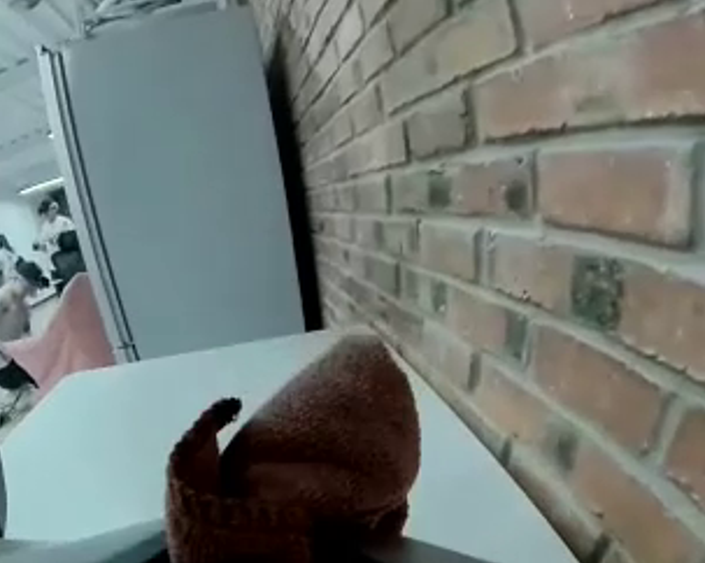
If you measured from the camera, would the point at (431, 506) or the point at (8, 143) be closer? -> the point at (431, 506)
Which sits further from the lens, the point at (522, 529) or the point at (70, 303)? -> the point at (70, 303)
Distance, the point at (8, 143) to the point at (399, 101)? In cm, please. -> 518.3 centimetres
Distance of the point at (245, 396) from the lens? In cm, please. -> 43.1 centimetres
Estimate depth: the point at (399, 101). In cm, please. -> 40.8 centimetres
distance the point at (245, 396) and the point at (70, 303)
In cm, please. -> 126.6 centimetres
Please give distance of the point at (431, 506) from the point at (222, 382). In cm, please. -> 34.2 centimetres
